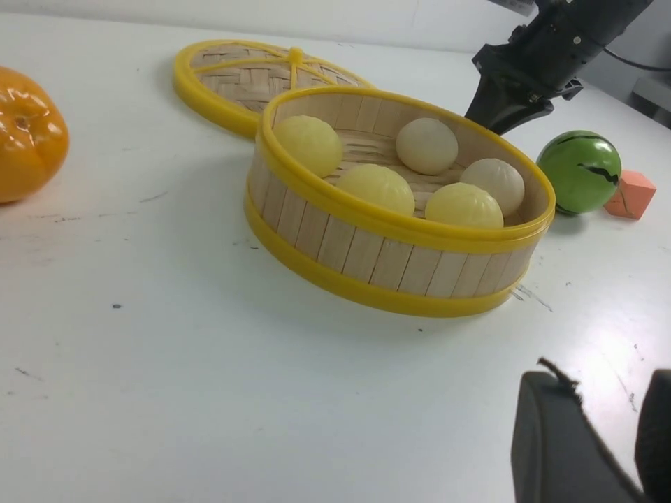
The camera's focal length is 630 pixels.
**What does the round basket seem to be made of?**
Bamboo or wood

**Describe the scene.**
A round steamer basket with yellow rims sits on a pale, marked surface, holding several pale rounded pieces that look like buns or dumplings. Its lid lies behind it, with an orange round object at the left and a green ball and a reddish block at the right. A black robotic hand or gripper is at the upper right, and dark gripper fingers show at the lower right.

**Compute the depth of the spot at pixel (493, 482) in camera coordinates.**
0.309m

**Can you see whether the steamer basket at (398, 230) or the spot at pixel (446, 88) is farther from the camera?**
the spot at pixel (446, 88)

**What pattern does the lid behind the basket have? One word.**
Woven

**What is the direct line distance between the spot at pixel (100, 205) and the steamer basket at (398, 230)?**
0.194m

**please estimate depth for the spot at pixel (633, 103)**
1.336m

